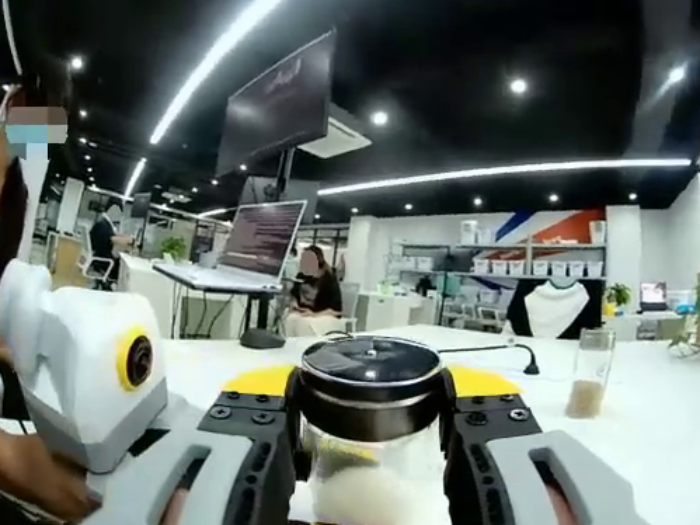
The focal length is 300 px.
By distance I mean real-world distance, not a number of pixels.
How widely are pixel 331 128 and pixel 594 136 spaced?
3288 millimetres

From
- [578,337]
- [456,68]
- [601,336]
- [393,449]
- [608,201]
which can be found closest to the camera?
[393,449]

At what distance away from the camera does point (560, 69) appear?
174.1 centimetres

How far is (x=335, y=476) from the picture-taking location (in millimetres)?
83

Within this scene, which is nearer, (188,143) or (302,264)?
(302,264)

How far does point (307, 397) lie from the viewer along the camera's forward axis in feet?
0.299

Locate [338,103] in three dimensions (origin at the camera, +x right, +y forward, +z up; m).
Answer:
(-0.151, 3.033, 1.805)

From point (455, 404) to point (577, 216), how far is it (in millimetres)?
5527

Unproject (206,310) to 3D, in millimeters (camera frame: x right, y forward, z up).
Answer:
(-1045, 1974, -368)

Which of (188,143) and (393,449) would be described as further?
(188,143)

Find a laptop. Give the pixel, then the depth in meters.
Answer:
(256,243), 0.849 meters

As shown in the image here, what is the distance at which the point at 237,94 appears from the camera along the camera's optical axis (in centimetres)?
96.5

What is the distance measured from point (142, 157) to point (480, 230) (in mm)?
6608

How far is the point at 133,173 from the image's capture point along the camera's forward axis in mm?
4906

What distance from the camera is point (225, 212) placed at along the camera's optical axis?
5.285 m

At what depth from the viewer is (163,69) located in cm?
233.2

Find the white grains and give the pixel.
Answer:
(371,494)

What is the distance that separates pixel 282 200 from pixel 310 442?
90.4cm

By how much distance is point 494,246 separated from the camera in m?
4.827
